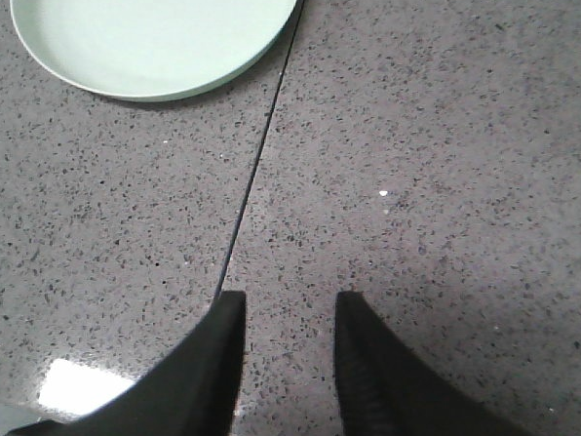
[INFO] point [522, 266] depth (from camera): 23.9 cm.
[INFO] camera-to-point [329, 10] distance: 30.4 cm.
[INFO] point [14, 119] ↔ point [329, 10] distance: 20.6 cm.
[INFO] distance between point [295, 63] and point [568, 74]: 15.9 cm.
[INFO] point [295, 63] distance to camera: 29.1 cm.
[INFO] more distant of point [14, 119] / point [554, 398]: Point [14, 119].
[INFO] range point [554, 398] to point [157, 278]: 19.6 cm.
